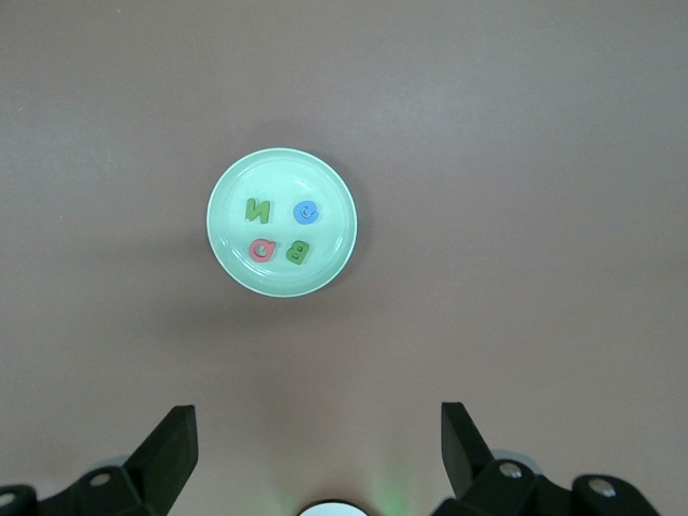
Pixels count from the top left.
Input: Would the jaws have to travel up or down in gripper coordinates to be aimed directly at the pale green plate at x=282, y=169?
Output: Up
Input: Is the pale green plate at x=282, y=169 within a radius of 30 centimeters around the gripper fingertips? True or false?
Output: False
